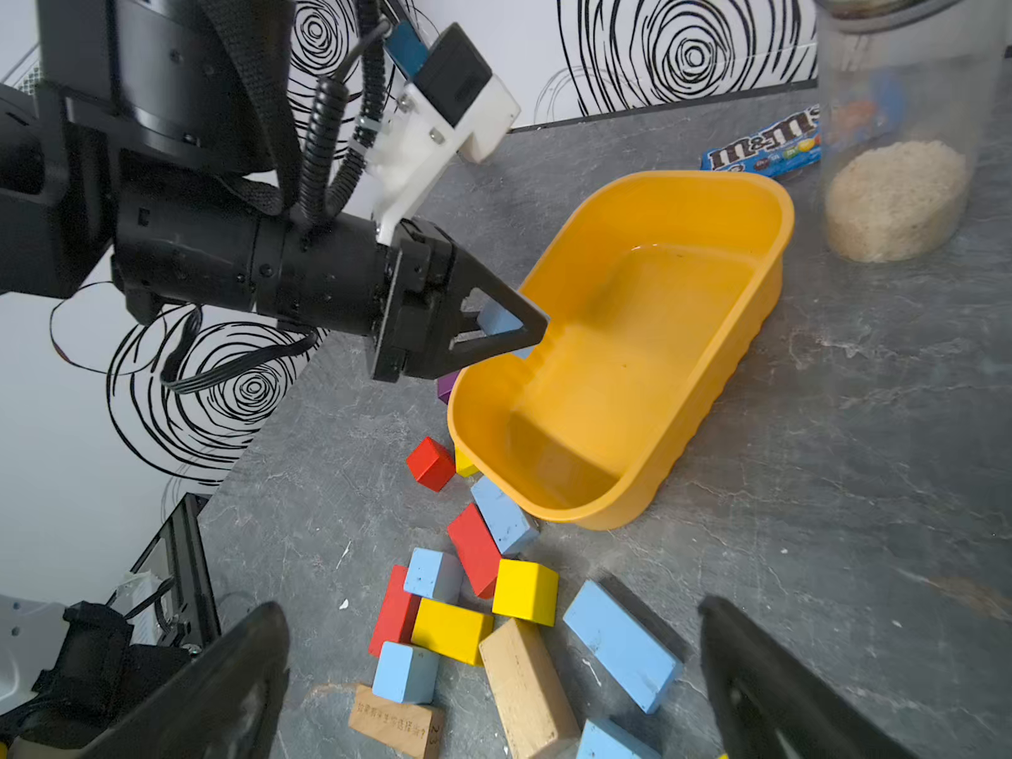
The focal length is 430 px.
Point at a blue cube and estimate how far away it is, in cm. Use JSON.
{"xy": [405, 678], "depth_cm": 27.8}
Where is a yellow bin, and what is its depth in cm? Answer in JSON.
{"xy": [654, 283], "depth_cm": 35.0}
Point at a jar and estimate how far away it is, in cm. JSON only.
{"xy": [911, 56], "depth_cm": 18.0}
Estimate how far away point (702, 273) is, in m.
0.329
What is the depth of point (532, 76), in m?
0.597
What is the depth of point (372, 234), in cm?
20.7
